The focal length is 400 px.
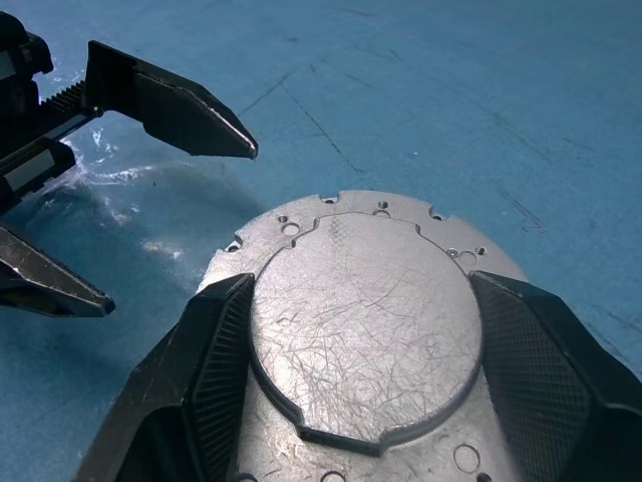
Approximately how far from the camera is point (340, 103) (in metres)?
0.219

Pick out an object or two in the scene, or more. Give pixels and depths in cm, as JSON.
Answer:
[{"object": "lid", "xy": [361, 312], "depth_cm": 9.5}]

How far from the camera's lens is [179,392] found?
62 mm

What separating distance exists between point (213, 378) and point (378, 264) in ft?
0.168

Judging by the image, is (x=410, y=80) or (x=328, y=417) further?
(x=410, y=80)

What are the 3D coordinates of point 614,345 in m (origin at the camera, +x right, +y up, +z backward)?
(0.100, -0.035, -0.133)

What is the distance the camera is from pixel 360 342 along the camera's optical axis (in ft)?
0.297

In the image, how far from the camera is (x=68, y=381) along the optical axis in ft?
0.431

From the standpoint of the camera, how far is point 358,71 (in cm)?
23.8

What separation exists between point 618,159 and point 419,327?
0.163 m

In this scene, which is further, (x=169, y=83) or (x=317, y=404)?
(x=169, y=83)

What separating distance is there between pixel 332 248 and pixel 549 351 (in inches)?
2.20

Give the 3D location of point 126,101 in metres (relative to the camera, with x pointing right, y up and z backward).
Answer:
(-0.079, 0.058, -0.163)

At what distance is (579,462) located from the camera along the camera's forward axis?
6.3cm

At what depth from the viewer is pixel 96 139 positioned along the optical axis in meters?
0.207

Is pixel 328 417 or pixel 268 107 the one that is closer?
pixel 328 417

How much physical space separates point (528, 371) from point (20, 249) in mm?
118

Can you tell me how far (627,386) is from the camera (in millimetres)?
60
